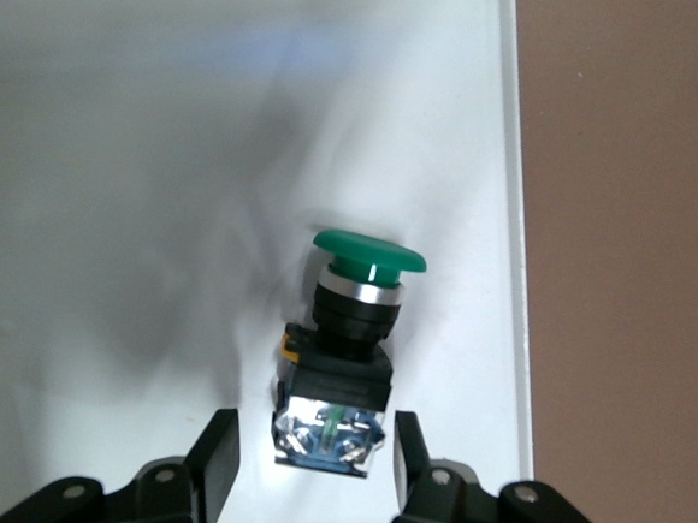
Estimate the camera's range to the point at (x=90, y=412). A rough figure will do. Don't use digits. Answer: Seventeen centimetres.
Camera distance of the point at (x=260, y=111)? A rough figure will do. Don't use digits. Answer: Seventeen centimetres.
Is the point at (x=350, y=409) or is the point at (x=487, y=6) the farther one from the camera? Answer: The point at (x=487, y=6).
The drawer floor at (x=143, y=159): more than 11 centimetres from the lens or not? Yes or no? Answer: Yes.
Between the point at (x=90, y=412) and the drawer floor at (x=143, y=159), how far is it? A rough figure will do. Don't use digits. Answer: Ten centimetres.
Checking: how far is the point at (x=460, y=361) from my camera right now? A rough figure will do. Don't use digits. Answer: Nineteen centimetres.
